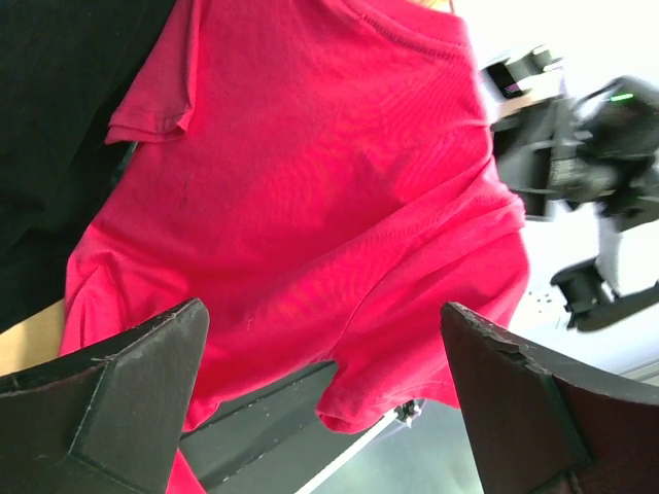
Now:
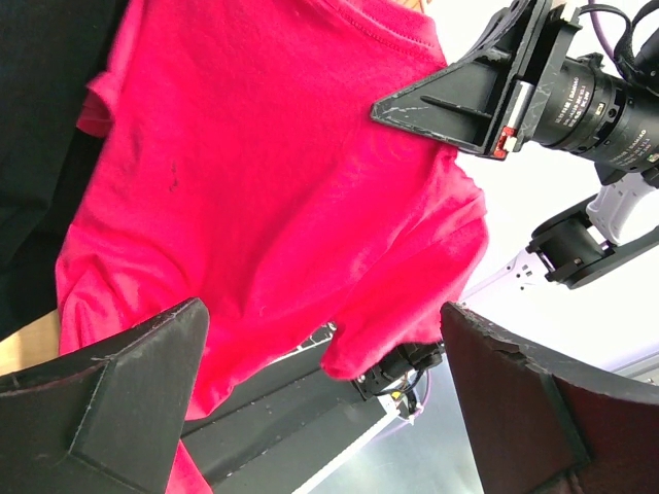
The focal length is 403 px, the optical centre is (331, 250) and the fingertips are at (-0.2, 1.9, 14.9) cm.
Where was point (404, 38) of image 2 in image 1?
[431, 40]
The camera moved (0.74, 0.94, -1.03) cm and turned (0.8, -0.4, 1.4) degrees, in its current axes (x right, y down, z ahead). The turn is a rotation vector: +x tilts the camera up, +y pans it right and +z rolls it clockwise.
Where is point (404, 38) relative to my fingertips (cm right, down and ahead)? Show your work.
Match in image 1: (431, 40)
Lens distortion: too large to triangulate
Depth by eye ~ 26.7 cm
Right of the camera ~ 4.9 cm
Down from the camera ~ -14.2 cm
From the fingertips = (right, down, depth) - fingertips = (4.9, -14.2, 26.7) - (-0.2, 1.9, 14.9) = (5.1, -16.1, 11.8) cm
Between the fingers? no
